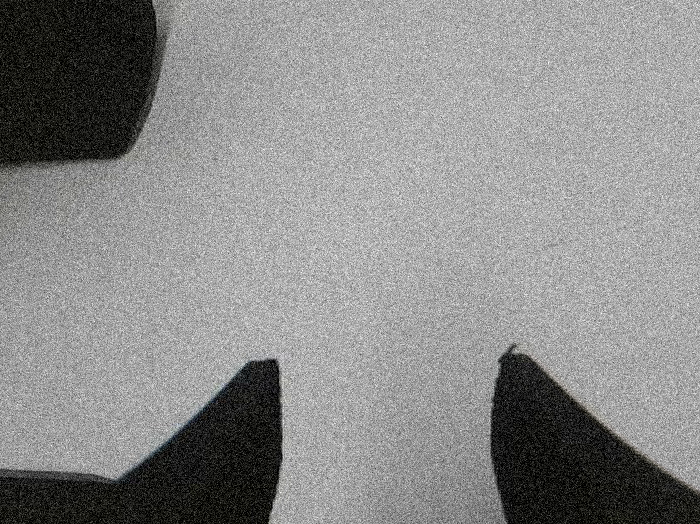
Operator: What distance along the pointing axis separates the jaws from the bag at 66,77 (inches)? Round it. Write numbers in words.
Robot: Twelve inches
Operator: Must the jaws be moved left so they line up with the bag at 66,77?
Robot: Yes
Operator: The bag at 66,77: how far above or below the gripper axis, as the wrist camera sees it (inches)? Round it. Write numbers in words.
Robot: One inch up
